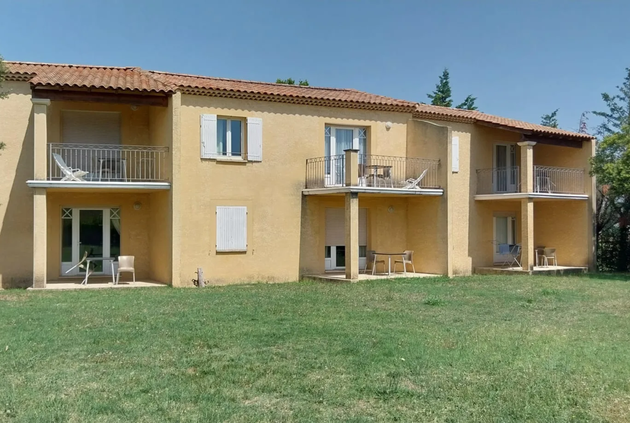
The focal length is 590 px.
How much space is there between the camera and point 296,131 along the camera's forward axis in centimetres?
1827

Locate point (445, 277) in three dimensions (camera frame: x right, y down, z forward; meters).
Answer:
(4.08, 2.08, 18.42)

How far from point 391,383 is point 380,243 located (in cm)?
1355

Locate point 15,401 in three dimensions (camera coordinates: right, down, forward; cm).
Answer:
(-295, 187, 580)

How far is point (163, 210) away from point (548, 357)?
12.3 meters

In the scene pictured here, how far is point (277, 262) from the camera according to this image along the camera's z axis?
17922 millimetres

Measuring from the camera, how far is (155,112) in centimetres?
1784

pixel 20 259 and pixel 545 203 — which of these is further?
pixel 545 203

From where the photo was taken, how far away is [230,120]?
1769 cm

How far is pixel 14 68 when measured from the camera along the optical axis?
16.4 metres

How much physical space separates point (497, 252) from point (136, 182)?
13.7 metres

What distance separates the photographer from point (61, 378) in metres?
6.61

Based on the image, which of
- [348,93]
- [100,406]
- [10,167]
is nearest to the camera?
[100,406]

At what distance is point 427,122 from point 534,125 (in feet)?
19.4

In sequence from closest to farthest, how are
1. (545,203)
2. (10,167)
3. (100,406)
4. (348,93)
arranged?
(100,406) → (10,167) → (348,93) → (545,203)

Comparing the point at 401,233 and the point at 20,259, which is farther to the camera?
the point at 401,233

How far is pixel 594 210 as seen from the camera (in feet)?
74.2

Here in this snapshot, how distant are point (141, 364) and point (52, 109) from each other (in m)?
12.3

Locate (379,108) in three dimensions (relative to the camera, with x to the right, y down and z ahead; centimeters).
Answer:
(215, -342, 1942)

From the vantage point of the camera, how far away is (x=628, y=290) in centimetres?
1550

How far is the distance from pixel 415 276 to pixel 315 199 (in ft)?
13.3

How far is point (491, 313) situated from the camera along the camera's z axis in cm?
1112

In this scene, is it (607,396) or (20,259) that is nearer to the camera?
(607,396)
